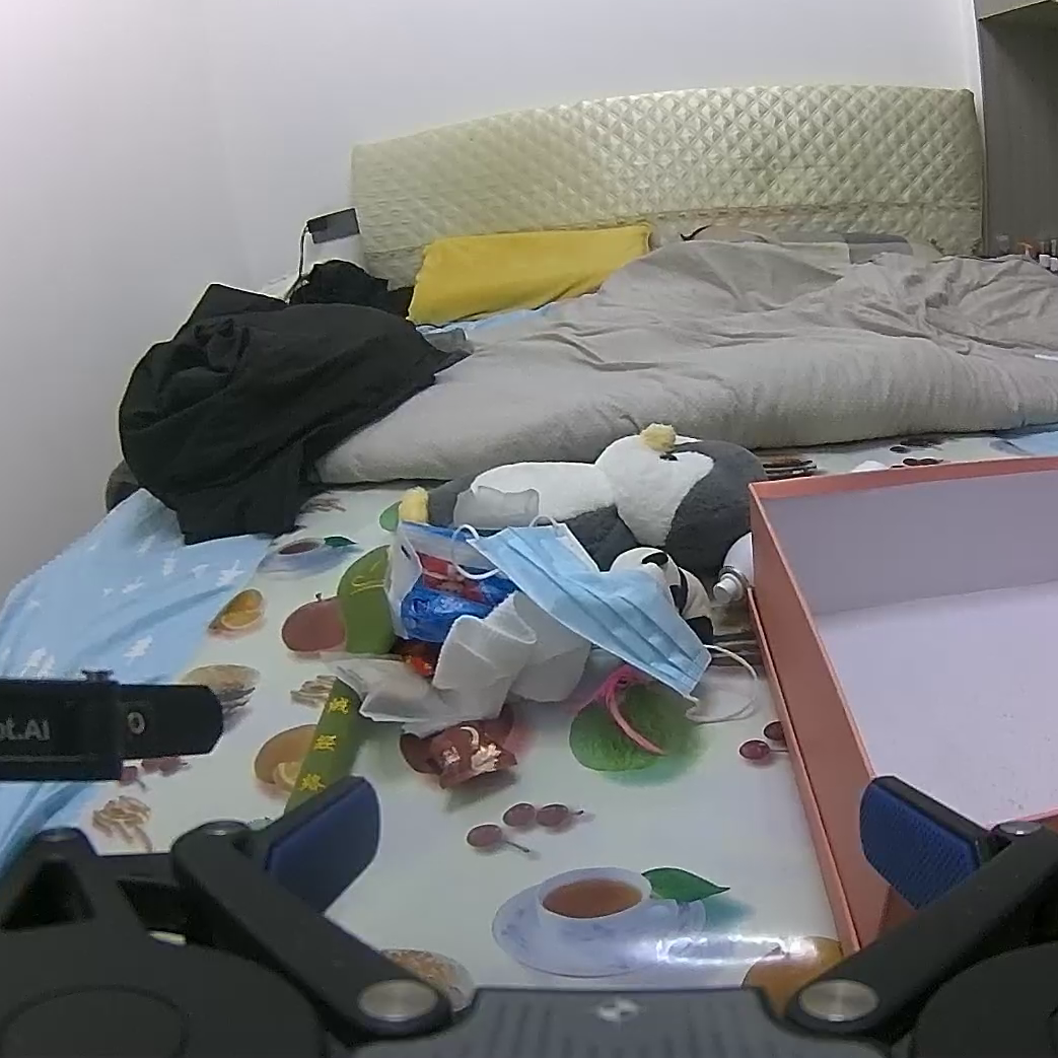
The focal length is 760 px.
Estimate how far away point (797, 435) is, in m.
0.84
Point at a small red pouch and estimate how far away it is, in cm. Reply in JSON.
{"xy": [463, 754], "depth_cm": 47.0}
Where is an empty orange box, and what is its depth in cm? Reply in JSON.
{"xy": [1015, 637], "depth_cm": 52.5}
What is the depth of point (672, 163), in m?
1.83
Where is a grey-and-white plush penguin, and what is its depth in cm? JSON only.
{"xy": [671, 485], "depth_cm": 60.3}
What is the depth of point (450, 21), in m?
1.68
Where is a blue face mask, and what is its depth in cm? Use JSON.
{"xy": [610, 607], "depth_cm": 48.4}
